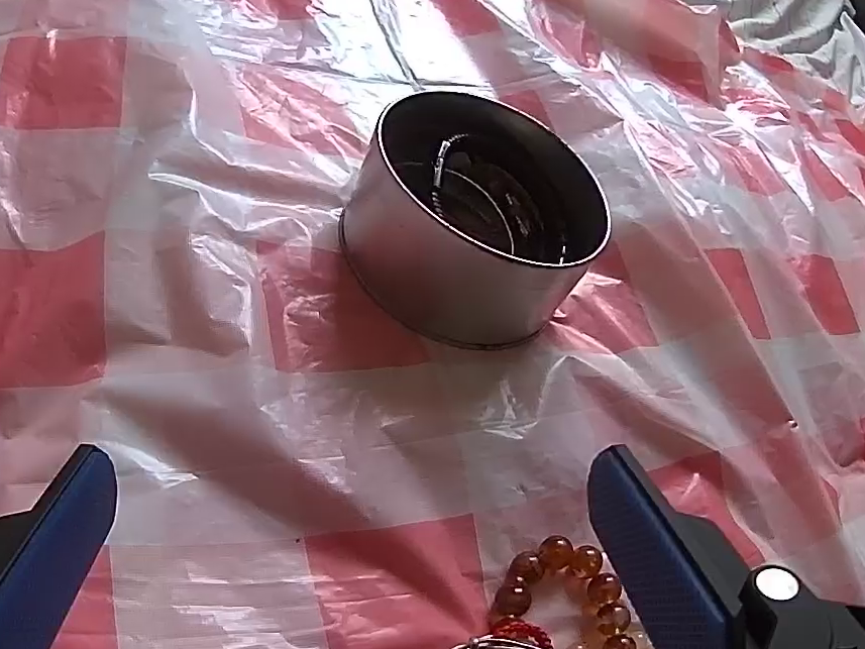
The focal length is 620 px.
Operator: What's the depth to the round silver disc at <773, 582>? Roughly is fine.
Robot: 6 centimetres
